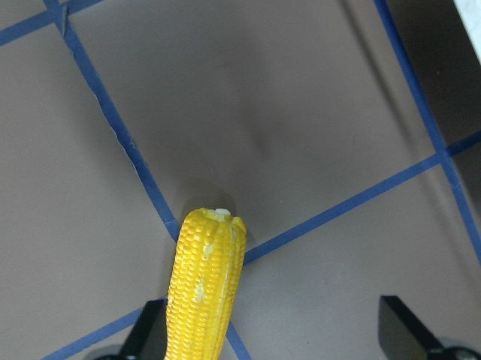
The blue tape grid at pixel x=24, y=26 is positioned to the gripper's left.
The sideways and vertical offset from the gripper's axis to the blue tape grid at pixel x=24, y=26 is 17.4 cm left and 16.0 cm up.
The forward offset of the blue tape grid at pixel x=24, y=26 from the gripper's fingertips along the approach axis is 11.2 cm.
